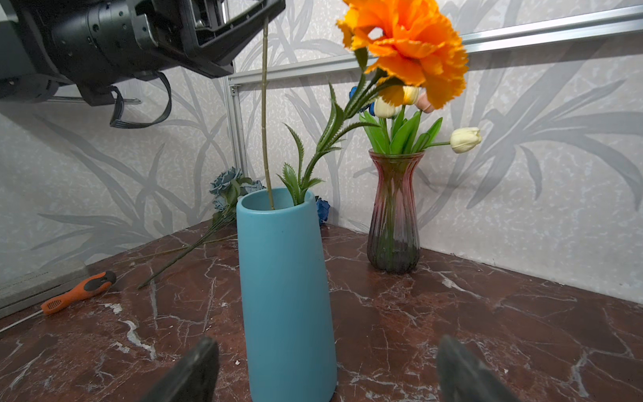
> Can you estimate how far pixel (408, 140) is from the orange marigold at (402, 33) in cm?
33.9
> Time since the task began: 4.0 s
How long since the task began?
4.0 s
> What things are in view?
Two vases, flowers, a screwdriver, a robot arm
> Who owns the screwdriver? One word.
Unknown
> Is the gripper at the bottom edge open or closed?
The gripper is open, with its fingers apart.
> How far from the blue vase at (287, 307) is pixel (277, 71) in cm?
66.1
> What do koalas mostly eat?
Koalas mostly eat eucalyptus leaves.
